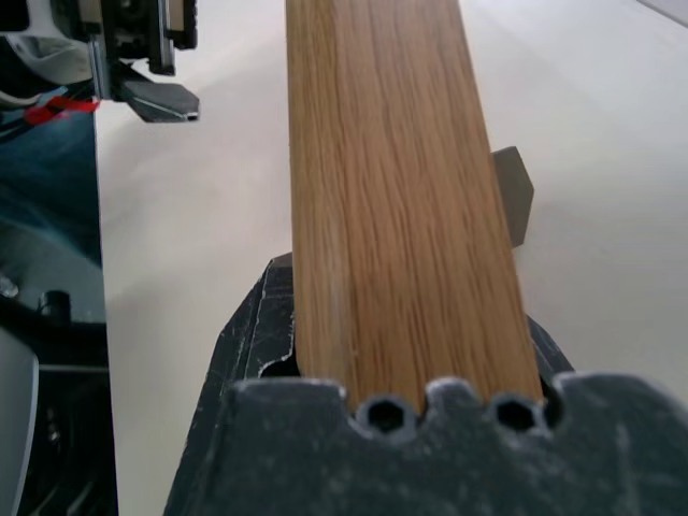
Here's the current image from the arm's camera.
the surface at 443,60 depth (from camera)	66 millimeters
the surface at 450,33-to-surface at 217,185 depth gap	232 millimeters
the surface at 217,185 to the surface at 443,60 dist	256 millimeters
